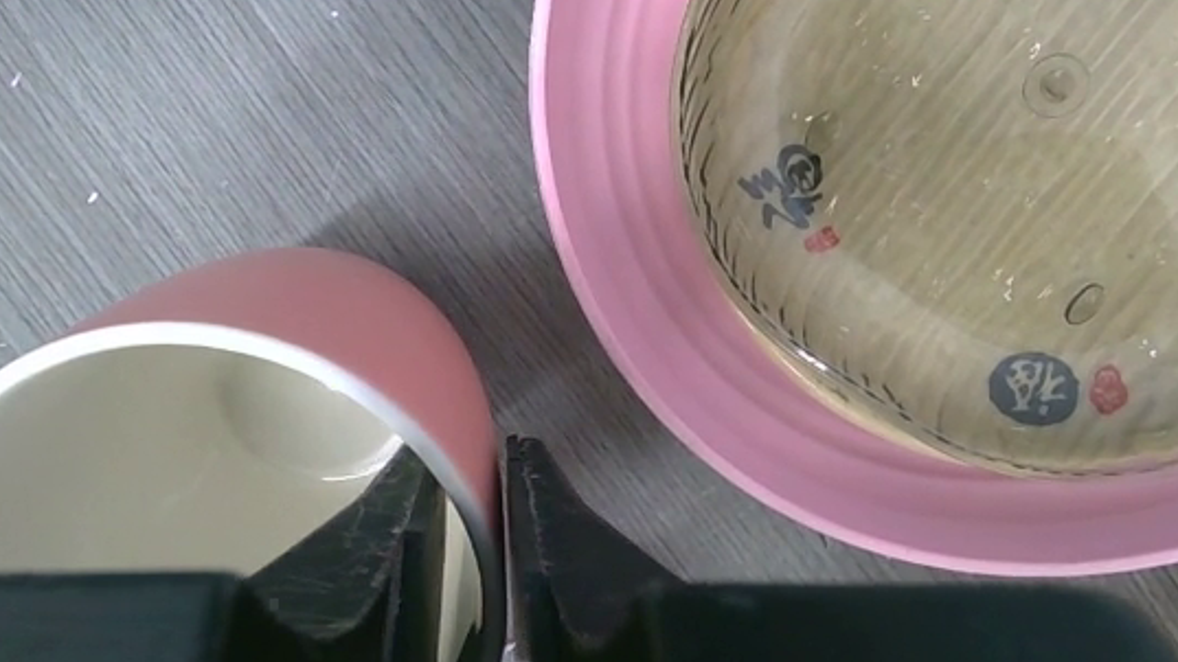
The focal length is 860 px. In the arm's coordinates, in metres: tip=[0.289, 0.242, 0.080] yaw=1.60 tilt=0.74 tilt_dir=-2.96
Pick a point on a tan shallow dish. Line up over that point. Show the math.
Tan shallow dish: at (935, 106)
Where the gripper would land: (515, 386)
Offset right in the image ≈ 0.088 m
Offset up in the image ≈ 0.064 m
Image right, in the arm's axes = (cos(yaw), sin(yaw)) = (cos(1.60), sin(1.60)) = (-0.029, 1.000)
Image up, in the arm's axes = (-sin(yaw), cos(yaw)) = (-1.000, -0.029)
Move = offset right × image right + offset up × image up = 0.088 × (-0.029, 1.000) + 0.064 × (-1.000, -0.029) = (-0.067, 0.086) m
New position = tip + move = (0.289, 0.242) + (-0.067, 0.086) = (0.222, 0.328) m
Length of the move = √((-0.067)² + 0.086²) = 0.109 m
Lined up to begin with (within 0.02 m)? 0.109 ≥ 0.02, so no
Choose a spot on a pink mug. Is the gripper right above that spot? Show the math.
Pink mug: at (262, 380)
Where the gripper would land: (515, 386)
Offset right in the image ≈ -0.060 m
Offset up in the image ≈ 0.002 m
Image right, in the arm's axes = (cos(yaw), sin(yaw)) = (cos(1.60), sin(1.60)) = (-0.029, 1.000)
Image up, in the arm's axes = (-sin(yaw), cos(yaw)) = (-1.000, -0.029)
Move = offset right × image right + offset up × image up = -0.060 × (-0.029, 1.000) + 0.002 × (-1.000, -0.029) = (0.000, -0.060) m
New position = tip + move = (0.289, 0.242) + (0.000, -0.060) = (0.289, 0.182) m
Length of the move = √(0.000² + (-0.060)²) = 0.060 m
Lined up (within 0.02 m)? 0.060 ≥ 0.02, so no
